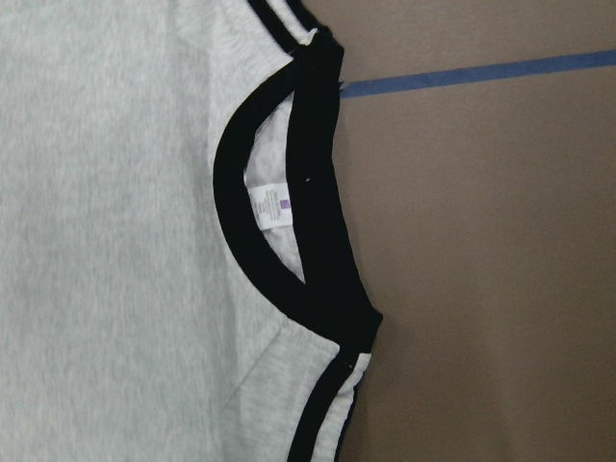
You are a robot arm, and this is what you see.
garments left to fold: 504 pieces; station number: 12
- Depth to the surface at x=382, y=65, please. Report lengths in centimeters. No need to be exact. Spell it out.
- Twenty-seven centimetres
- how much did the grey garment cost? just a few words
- can't tell from the photo
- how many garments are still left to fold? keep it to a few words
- 504 pieces
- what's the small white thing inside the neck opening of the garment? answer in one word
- label
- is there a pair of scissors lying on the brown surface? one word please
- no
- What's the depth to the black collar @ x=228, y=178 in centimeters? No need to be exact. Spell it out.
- Twenty-six centimetres
